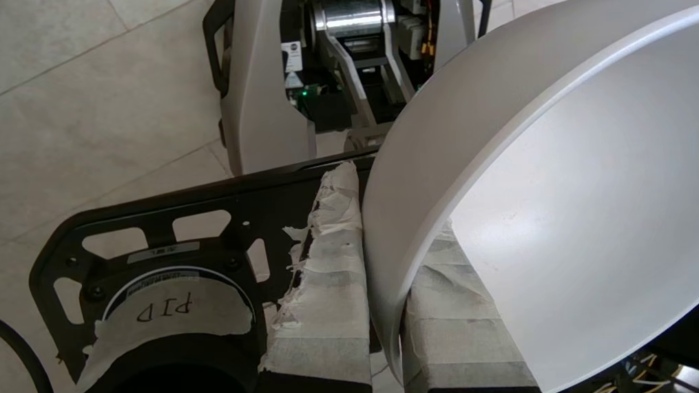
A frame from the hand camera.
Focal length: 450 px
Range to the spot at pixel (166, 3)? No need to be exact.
95 cm, roughly.

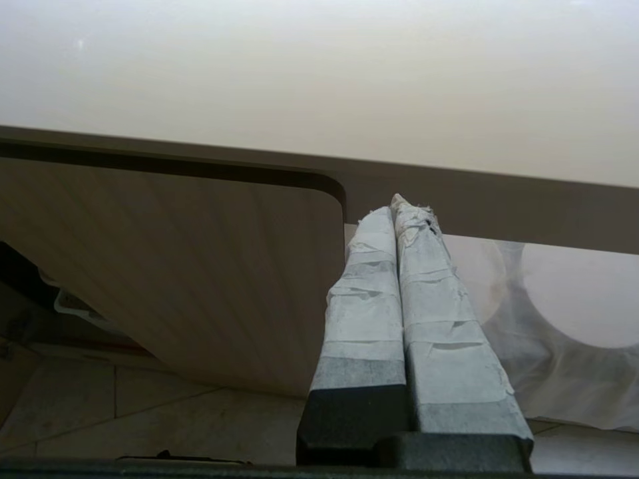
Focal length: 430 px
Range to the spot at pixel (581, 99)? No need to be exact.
32 cm, roughly.

